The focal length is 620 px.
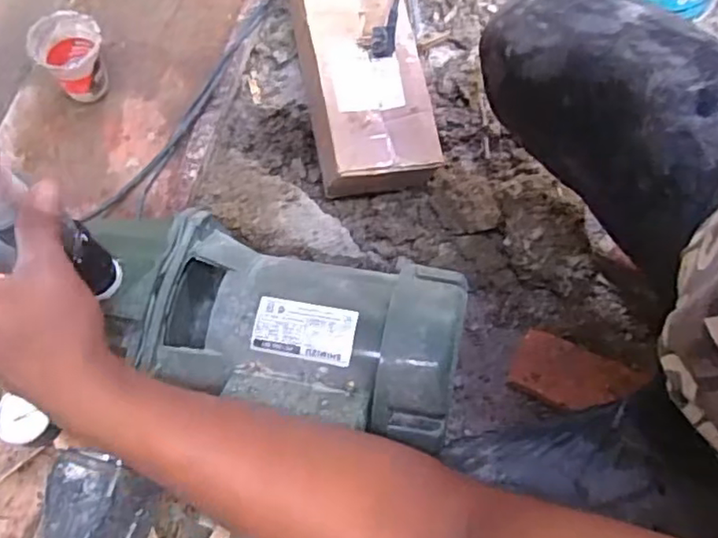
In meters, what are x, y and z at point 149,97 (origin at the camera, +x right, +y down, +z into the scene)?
(-0.302, -0.246, 0.875)

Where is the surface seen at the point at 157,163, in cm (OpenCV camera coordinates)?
(-27.5, -14.3, 82.7)

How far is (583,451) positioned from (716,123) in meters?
0.302

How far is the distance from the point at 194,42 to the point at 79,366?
2.300ft

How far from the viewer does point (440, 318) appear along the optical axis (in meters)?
0.467

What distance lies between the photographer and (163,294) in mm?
468

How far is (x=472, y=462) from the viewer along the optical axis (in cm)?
43.9

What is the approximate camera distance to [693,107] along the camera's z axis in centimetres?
53.7

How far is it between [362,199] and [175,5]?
0.417 m

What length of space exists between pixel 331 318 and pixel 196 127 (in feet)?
1.615

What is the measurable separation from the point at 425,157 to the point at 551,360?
1.010 feet

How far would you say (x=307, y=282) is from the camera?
1.594 ft

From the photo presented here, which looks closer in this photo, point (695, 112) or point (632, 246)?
point (695, 112)

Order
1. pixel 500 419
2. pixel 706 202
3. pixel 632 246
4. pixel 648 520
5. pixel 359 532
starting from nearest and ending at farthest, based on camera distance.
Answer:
pixel 359 532 < pixel 648 520 < pixel 706 202 < pixel 632 246 < pixel 500 419

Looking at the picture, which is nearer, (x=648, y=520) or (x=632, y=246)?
(x=648, y=520)

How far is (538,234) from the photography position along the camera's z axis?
80.4 centimetres

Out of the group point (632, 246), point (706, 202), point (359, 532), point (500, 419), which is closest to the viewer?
point (359, 532)

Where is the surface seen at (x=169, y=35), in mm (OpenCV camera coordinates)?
(-283, -350, 909)

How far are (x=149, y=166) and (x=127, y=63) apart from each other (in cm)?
17.7

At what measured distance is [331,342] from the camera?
0.460 m

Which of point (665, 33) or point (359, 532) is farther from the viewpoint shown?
point (665, 33)

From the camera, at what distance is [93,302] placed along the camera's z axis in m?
0.342

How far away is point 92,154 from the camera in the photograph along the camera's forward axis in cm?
83.3
